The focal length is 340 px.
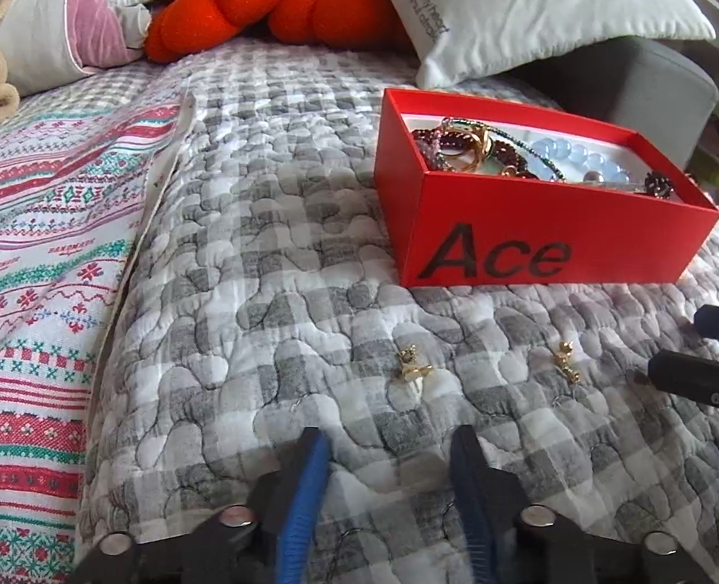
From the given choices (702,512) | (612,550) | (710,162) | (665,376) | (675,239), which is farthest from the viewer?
(710,162)

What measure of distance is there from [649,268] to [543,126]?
4.16 inches

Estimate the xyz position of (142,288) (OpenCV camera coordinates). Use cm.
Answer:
(-10.5, -0.4, 18.1)

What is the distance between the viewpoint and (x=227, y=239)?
19.3cm

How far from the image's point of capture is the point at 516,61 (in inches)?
15.67

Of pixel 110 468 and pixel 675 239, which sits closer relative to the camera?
pixel 110 468

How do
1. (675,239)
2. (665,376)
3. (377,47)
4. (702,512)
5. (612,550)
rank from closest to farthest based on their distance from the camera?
(612,550), (702,512), (665,376), (675,239), (377,47)

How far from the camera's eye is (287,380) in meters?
0.140

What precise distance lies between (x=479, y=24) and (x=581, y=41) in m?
0.122

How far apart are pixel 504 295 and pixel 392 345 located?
0.063m

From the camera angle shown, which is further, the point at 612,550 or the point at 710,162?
the point at 710,162

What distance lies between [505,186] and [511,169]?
5.0 centimetres

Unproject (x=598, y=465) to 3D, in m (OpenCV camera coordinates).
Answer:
(0.085, 0.061, 0.120)

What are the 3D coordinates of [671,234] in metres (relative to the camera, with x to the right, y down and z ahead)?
(0.162, -0.034, 0.171)

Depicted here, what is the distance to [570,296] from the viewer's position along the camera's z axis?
0.185 meters

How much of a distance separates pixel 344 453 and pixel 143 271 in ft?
0.469

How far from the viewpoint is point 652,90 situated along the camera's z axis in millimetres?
348

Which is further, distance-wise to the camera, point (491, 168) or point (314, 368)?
point (491, 168)

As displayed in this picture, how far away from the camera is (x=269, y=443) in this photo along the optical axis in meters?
0.122

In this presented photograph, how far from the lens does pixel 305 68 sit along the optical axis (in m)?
0.453

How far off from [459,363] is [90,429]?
0.577ft

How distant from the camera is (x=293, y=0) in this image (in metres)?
0.530

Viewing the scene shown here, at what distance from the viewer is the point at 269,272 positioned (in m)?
0.177
